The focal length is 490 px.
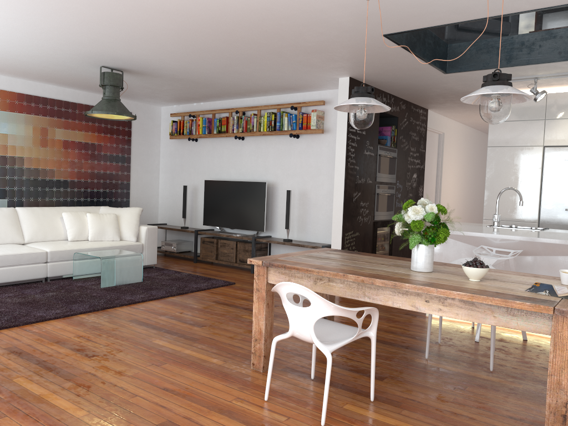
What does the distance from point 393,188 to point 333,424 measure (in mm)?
4643

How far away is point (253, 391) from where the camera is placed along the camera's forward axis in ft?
9.51

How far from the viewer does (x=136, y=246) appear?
6520mm

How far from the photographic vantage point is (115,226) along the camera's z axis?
6.49m

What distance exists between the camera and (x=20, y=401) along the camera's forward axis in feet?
8.67

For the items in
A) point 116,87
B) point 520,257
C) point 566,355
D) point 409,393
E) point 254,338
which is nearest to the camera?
point 566,355

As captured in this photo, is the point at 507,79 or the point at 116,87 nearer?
the point at 507,79

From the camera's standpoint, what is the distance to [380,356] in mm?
3593

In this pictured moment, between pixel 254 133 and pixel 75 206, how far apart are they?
289cm

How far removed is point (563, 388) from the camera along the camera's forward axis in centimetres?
216

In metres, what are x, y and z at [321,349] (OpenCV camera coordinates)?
(0.20, 0.71, 2.56)

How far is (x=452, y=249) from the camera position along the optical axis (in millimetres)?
4611

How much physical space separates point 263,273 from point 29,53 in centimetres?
386

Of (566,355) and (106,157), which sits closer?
(566,355)

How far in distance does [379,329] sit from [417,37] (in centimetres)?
270

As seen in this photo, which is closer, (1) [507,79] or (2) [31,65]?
(1) [507,79]

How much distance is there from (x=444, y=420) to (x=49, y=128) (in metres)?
6.41

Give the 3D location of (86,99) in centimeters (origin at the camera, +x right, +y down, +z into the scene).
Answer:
(-296, -170, 736)

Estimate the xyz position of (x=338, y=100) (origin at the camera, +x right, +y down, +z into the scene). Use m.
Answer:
(0.63, -1.32, 5.75)

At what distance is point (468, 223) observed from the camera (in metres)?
5.22

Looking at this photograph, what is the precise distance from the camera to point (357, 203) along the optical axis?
5.99 meters

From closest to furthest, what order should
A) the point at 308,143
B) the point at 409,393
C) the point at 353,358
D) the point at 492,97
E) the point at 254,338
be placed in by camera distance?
the point at 492,97, the point at 409,393, the point at 254,338, the point at 353,358, the point at 308,143

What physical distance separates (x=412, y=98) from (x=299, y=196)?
207 centimetres
